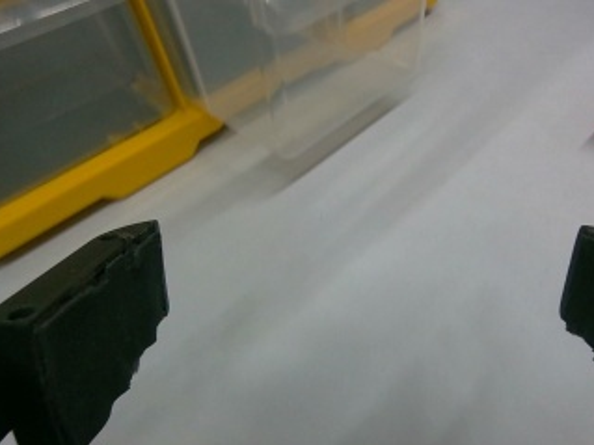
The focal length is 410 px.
(1) dist point column 211, row 131 to point column 256, row 153 in mm? Answer in JSON.
Solution: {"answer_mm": 33}
(2) Estimate how far point column 252, row 94 lies from point column 103, row 146 in the physical scene. Give it in mm. Answer in JSON.
Solution: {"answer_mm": 99}
(3) Please tell me the depth of point column 431, row 28 as seen from the camera. Give it in mm. Answer in JSON.
Solution: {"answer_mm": 333}
(4) Need the closer of point column 252, row 94 and point column 103, row 146 to the camera. Answer in JSON.
Solution: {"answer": "point column 252, row 94"}
